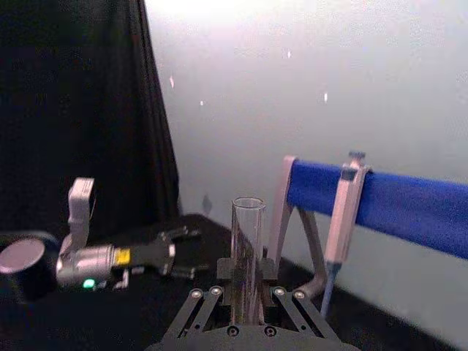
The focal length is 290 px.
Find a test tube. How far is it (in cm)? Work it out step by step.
Location: (249, 279)
Edge pixels: (232, 260), (259, 261)
Span in pixels = √((259 - 232)² + (261 - 260)²) = 27 px
Real span ≈ 1.3 cm
Distance = focal length × real span / span in pixels = 290 × 1.3 / 27 = 14.0 cm
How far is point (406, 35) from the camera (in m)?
0.378
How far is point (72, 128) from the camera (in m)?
0.928
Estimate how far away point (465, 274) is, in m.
0.387
